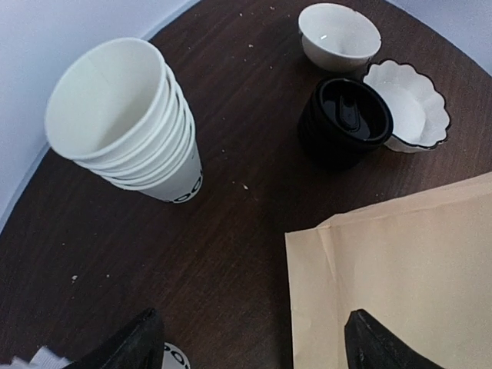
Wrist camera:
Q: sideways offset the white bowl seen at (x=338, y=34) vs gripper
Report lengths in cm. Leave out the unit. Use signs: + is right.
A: 12.6
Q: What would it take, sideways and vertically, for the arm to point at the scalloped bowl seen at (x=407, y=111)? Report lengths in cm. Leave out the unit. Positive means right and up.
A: [21.8, 6.3]
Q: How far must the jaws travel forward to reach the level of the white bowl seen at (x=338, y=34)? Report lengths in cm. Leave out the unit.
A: 33.5
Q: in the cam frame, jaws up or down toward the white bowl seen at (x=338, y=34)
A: up
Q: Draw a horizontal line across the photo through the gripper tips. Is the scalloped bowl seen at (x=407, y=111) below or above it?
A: above
